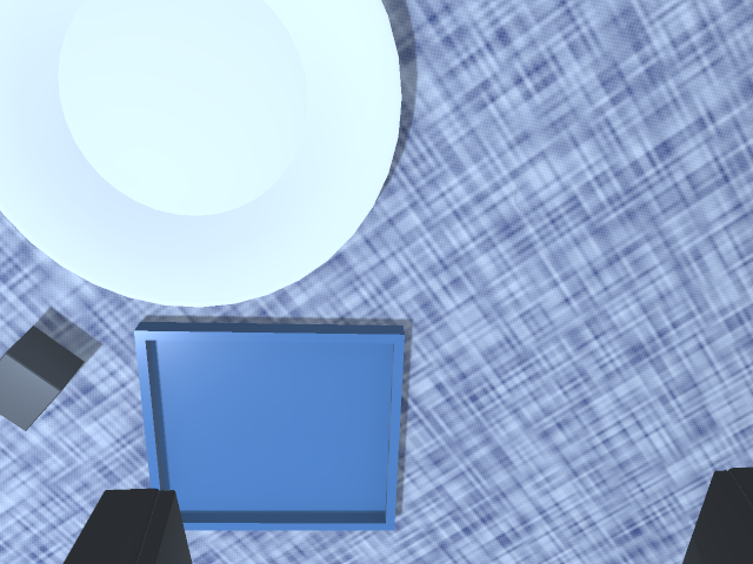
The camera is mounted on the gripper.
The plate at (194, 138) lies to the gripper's left.
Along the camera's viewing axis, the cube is 13.4 in out.
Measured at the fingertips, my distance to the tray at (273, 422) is 12.0 in.
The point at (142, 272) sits 11.0 in from the gripper's fingertips.
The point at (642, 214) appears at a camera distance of 14.0 in.
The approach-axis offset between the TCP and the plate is 10.1 in.
